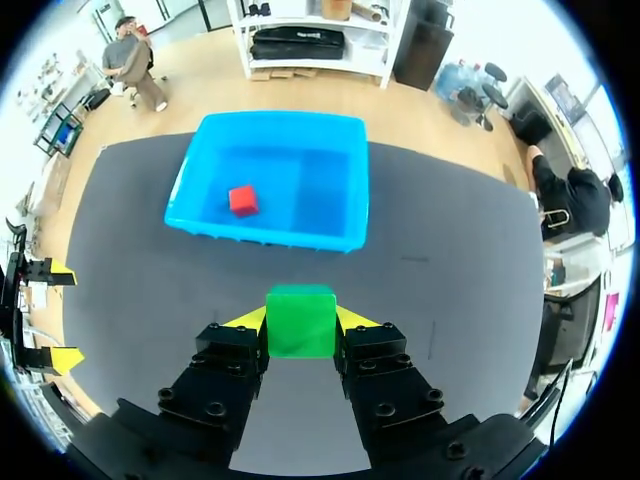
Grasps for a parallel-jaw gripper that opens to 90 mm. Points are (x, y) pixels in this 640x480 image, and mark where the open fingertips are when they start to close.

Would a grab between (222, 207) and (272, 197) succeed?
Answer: Yes

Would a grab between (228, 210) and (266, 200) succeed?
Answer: Yes

